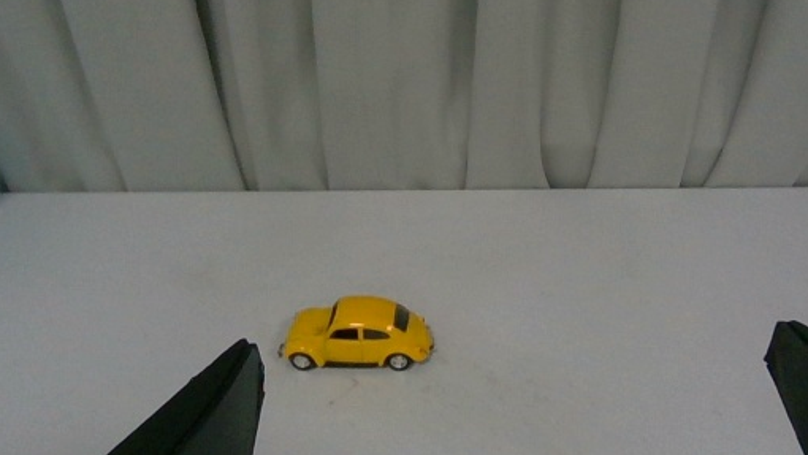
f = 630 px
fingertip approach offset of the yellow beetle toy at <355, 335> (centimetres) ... 23.6
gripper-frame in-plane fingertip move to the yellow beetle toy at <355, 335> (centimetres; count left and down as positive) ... (6.2, 21.0)
